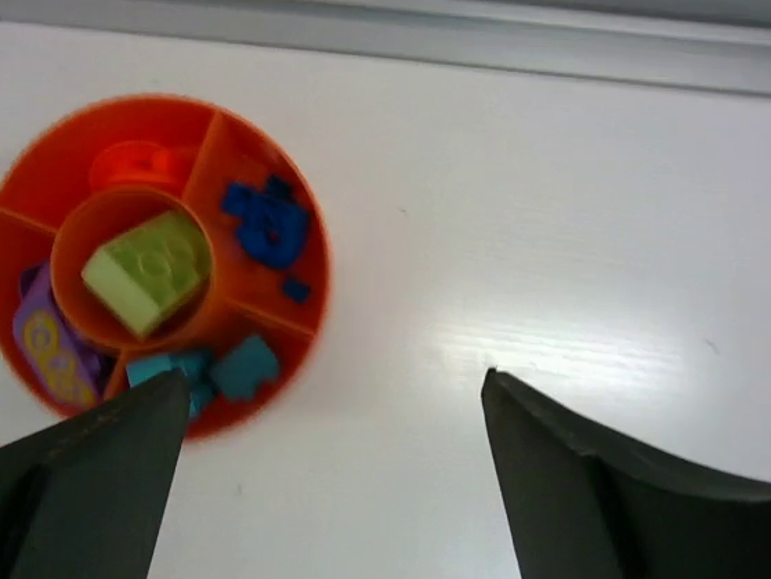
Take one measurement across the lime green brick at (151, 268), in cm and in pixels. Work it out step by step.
Real span ≈ 3.5 cm
Edge pixels: (123, 234), (182, 305)
Apparent span = sqrt((182 - 123)^2 + (305 - 234)^2) = 92 px
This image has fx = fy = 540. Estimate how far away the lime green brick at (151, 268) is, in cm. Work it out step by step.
Distance from the camera = focal length * real span / apparent span = 540 * 3.5 / 92 = 20.5 cm
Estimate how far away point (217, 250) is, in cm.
21.4
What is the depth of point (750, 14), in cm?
33.6
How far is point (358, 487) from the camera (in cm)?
32.7
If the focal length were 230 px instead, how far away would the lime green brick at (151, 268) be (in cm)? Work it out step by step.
Distance from the camera = focal length * real span / apparent span = 230 * 3.5 / 92 = 8.8 cm
